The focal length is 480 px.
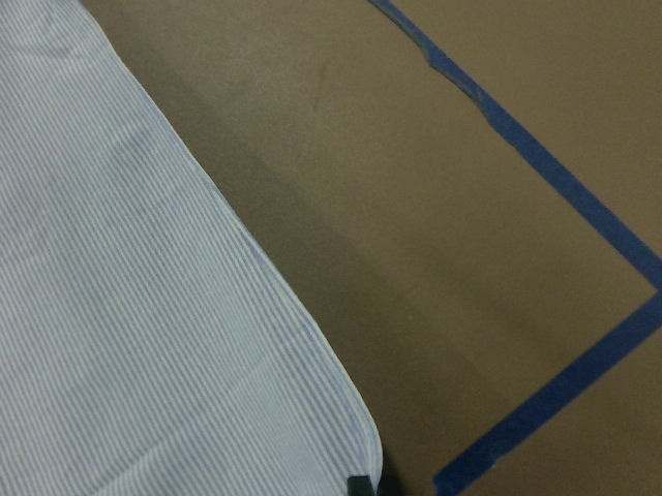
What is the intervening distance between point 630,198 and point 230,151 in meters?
0.176

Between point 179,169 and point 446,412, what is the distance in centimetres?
16.1

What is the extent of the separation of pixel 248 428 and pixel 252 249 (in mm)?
74

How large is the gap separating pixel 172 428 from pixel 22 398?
7.2 centimetres

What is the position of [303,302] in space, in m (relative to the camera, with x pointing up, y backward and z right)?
(-0.024, -0.203, -0.012)

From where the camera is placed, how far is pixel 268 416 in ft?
0.616

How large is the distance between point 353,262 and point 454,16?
131 millimetres

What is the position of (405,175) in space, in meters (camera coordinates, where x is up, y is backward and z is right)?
(0.032, -0.212, 0.033)

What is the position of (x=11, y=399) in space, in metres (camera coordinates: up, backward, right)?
(-0.067, -0.209, -0.141)

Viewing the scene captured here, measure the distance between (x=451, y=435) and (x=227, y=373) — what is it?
0.302ft

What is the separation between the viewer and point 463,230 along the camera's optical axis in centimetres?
20.1

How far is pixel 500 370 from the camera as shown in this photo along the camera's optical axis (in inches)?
7.25

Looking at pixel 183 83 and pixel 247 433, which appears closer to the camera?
pixel 247 433

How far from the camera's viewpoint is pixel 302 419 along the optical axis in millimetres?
183

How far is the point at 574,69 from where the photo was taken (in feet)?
0.701

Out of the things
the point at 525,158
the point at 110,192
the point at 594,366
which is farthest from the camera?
the point at 110,192

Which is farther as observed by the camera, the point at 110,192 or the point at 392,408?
the point at 110,192

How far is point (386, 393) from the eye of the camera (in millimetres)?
188

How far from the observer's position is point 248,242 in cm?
21.4

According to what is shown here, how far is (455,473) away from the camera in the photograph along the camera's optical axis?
0.177 m

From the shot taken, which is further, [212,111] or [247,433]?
[212,111]

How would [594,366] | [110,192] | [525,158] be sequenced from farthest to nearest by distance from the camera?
[110,192] > [525,158] > [594,366]

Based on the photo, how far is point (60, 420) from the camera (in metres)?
0.204
